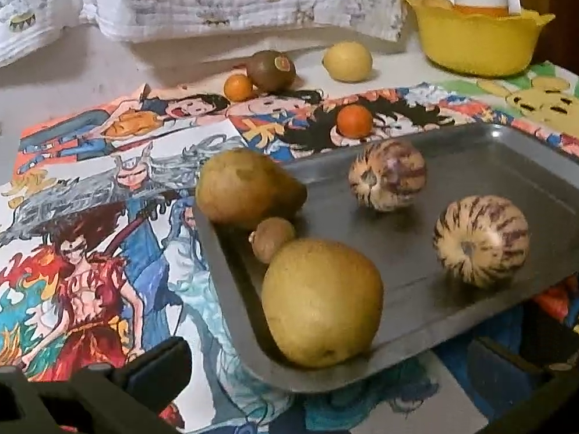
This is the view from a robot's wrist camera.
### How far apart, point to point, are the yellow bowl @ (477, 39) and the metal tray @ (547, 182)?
0.273 m

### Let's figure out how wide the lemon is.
0.066 m

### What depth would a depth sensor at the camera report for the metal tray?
0.328 m

